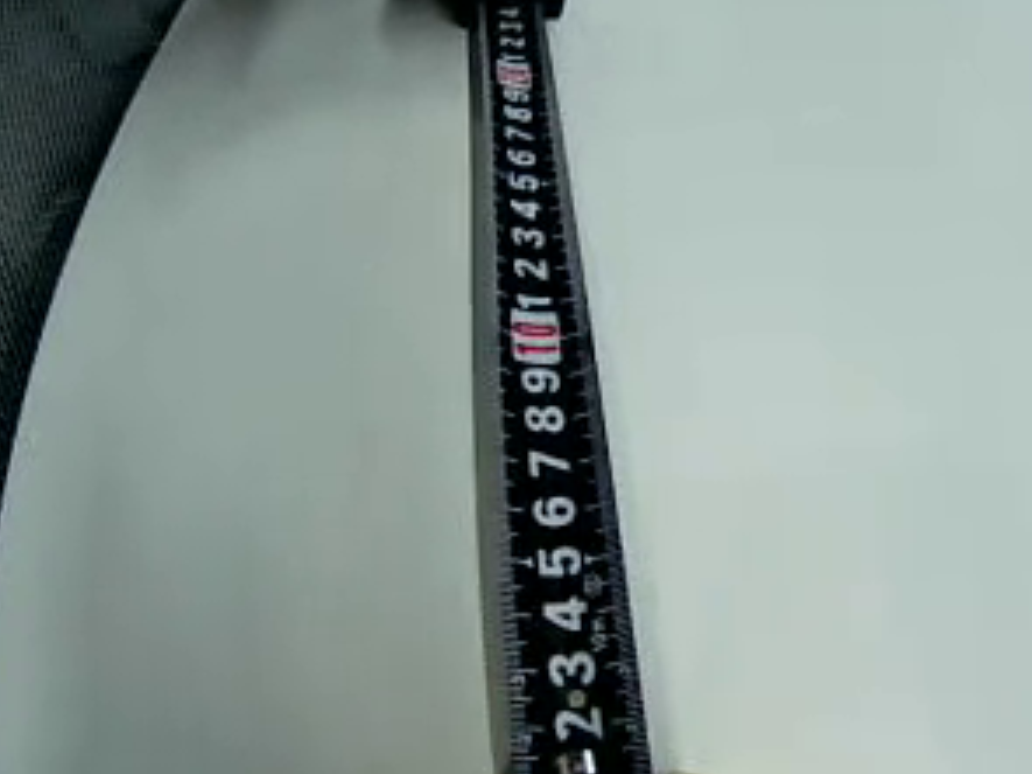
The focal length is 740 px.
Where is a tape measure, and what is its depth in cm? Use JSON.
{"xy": [564, 660], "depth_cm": 12.3}
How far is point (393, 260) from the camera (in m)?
0.18
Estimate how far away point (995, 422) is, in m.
0.16
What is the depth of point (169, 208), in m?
0.20
